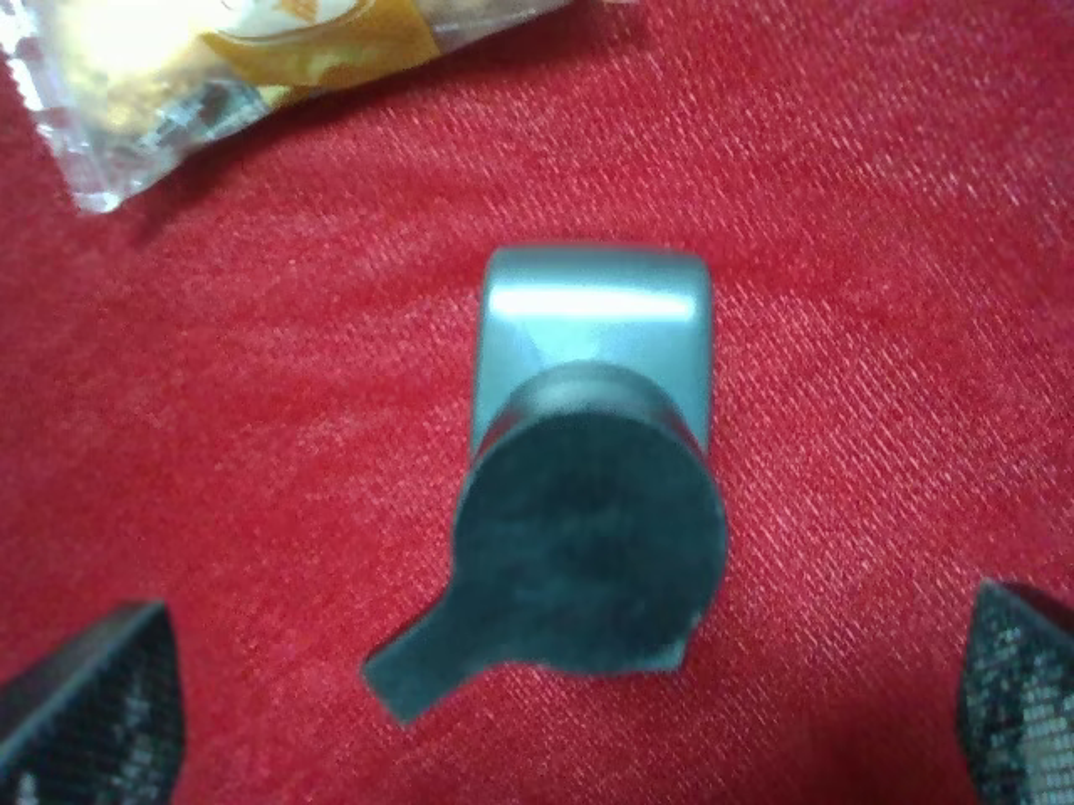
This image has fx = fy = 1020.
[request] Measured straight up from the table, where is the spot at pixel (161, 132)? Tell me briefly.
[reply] Its height is 1.9 cm.
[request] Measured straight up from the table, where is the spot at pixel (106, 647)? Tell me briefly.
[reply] Its height is 15.5 cm.
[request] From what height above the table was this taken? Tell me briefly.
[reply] The camera is at 24.3 cm.
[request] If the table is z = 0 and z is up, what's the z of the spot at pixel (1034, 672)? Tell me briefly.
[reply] It's 14.8 cm up.
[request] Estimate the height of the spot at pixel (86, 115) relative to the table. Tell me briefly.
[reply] It's 2.6 cm up.
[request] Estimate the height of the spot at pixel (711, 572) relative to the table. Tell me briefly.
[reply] It's 13.4 cm up.
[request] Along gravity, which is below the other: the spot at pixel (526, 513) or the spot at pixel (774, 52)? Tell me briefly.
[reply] It's the spot at pixel (774, 52).
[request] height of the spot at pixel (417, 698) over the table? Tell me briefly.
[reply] Its height is 13.6 cm.
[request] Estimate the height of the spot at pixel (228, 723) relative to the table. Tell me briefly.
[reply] It's 0.0 cm up.
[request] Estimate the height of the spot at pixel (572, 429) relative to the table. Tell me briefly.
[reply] It's 13.6 cm up.
